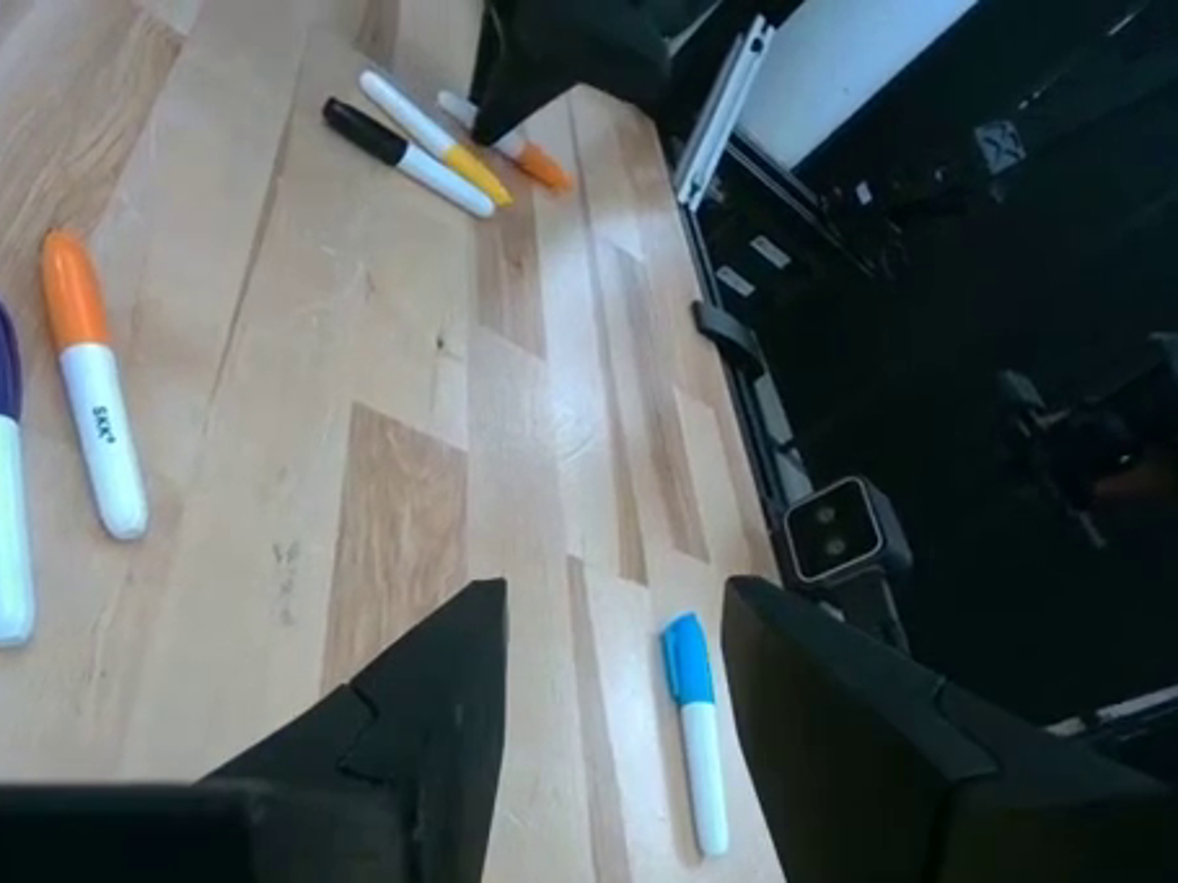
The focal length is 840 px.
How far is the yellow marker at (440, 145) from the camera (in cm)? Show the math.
Physical span ≈ 8.9 cm
Opposite edges: (360, 76), (507, 203)
Span in the image = sqrt((507 - 360)^2 + (203 - 76)^2) = 194 px
Distance = focal length * physical span / span in the image = 840 * 8.9 / 194 = 38.5 cm
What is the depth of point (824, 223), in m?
0.78
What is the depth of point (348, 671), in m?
0.22
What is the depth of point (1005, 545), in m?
2.06
